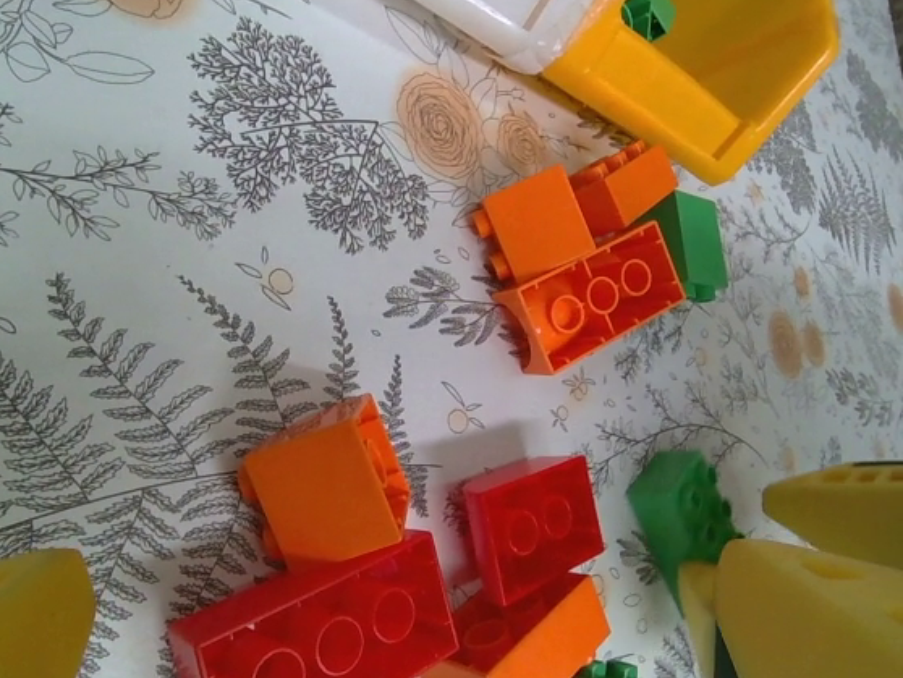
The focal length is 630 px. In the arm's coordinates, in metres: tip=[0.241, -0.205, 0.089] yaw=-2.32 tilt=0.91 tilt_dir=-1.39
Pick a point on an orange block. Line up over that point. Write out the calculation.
Orange block: pixel (329, 487)
Going straight down, the gripper lands at: (212, 545)
Error right in the image ≈ 0.018 m
Error up in the image ≈ 0.013 m
Image right, in the arm's axes = (cos(yaw), sin(yaw)) = (cos(-2.32), sin(-2.32)) = (-0.681, -0.732)
Image up, in the arm's axes = (-sin(yaw), cos(yaw)) = (0.732, -0.681)
Move = error right * image right + error up * image up = 0.018 * (-0.681, -0.732) + 0.013 * (0.732, -0.681) = (-0.003, -0.022) m
Goal = tip + move = (0.241, -0.205) + (-0.003, -0.022) = (0.238, -0.227) m
Length of the move = sqrt((-0.003)^2 + (-0.022)^2) = 0.022 m
Lined up before moving (within 0.02 m)? 0.022 >= 0.02, so no
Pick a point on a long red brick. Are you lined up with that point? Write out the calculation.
Long red brick: pixel (313, 643)
Going straight down, the gripper lands at: (212, 545)
Error right in the image ≈ 0.016 m
Error up in the image ≈ -0.021 m
Image right, in the arm's axes = (cos(yaw), sin(yaw)) = (cos(-2.32), sin(-2.32)) = (-0.681, -0.732)
Image up, in the arm's axes = (-sin(yaw), cos(yaw)) = (0.732, -0.681)
Move = error right * image right + error up * image up = 0.016 * (-0.681, -0.732) + (-0.021) * (0.732, -0.681) = (-0.026, 0.003) m
Goal = tip + move = (0.241, -0.205) + (-0.026, 0.003) = (0.215, -0.202) m
Length of the move = sqrt((-0.026)^2 + 0.003^2) = 0.026 m
Lined up (within 0.02 m)? 0.026 >= 0.02, so no
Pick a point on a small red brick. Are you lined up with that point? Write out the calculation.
Small red brick: pixel (531, 520)
Going straight down, the gripper lands at: (212, 545)
Error right in the image ≈ 0.089 m
Error up in the image ≈ 0.003 m
Image right, in the arm's axes = (cos(yaw), sin(yaw)) = (cos(-2.32), sin(-2.32)) = (-0.681, -0.732)
Image up, in the arm's axes = (-sin(yaw), cos(yaw)) = (0.732, -0.681)
Move = error right * image right + error up * image up = 0.089 * (-0.681, -0.732) + 0.003 * (0.732, -0.681) = (-0.058, -0.067) m
Goal = tip + move = (0.241, -0.205) + (-0.058, -0.067) = (0.183, -0.272) m
Length of the move = sqrt((-0.058)^2 + (-0.067)^2) = 0.089 m
Lined up (within 0.02 m)? 0.089 >= 0.02, so no
